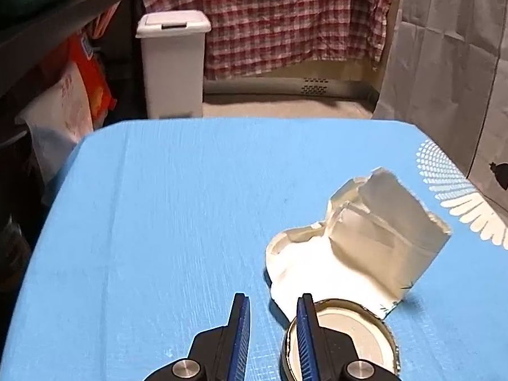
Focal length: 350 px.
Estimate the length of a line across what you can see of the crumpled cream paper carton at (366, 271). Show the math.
True size ≈ 8.9 cm
Edges: (317, 222), (398, 303)
Apparent size = √((398 - 317)² + (303 - 222)²) = 115 px
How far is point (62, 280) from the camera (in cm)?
22.0
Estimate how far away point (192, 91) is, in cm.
90.8
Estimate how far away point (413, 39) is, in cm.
86.9
